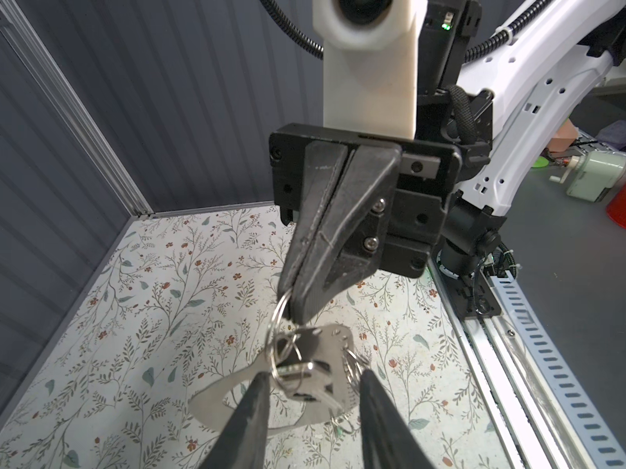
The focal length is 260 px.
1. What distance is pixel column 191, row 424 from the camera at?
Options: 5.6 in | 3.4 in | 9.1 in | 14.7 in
14.7 in
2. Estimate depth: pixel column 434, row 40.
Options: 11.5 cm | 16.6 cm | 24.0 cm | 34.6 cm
16.6 cm
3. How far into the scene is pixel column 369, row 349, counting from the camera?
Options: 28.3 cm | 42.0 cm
42.0 cm
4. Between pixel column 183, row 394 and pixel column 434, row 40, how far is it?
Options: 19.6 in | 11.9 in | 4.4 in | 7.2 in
19.6 in
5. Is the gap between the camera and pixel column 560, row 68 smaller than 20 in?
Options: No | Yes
Yes
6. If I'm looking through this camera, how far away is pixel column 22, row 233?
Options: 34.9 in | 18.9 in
18.9 in
